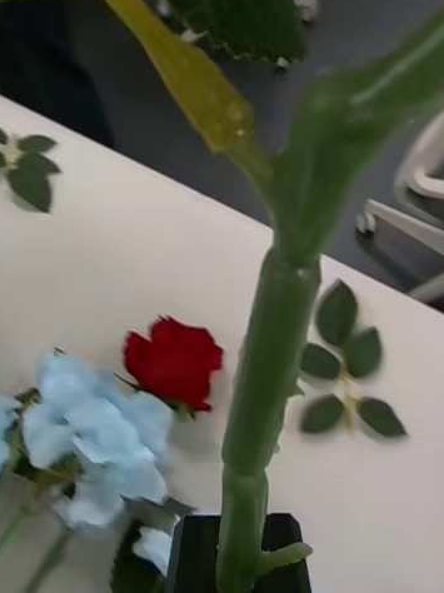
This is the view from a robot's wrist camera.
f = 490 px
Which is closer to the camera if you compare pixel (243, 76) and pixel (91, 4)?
pixel (243, 76)

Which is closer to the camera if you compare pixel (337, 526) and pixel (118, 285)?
pixel (337, 526)

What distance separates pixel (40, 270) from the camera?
about 50.3 centimeters

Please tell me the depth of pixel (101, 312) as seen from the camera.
about 47.5 centimeters

